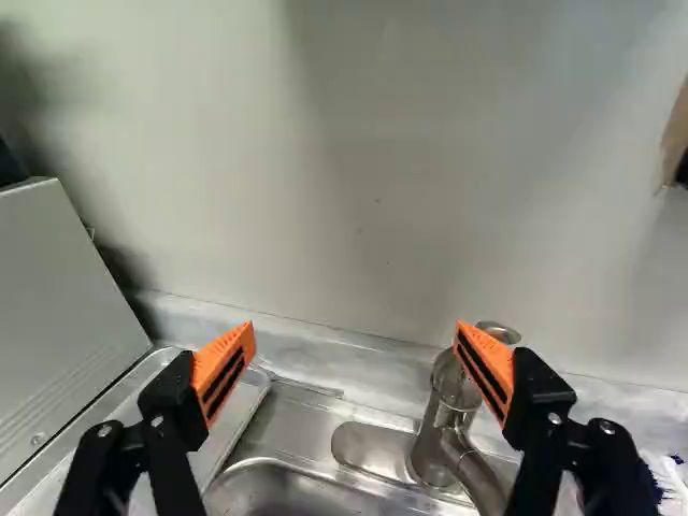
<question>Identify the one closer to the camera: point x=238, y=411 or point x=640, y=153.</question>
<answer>point x=640, y=153</answer>
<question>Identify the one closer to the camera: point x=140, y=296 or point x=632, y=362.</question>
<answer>point x=632, y=362</answer>
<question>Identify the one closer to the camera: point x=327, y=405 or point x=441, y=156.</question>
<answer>point x=441, y=156</answer>
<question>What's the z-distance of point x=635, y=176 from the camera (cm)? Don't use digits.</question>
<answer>twenty-one centimetres</answer>
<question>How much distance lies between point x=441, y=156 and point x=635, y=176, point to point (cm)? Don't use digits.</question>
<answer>sixteen centimetres</answer>
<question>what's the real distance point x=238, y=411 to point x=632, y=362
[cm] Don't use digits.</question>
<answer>fifty-two centimetres</answer>
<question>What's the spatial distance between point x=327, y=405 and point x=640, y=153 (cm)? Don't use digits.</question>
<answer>forty-five centimetres</answer>
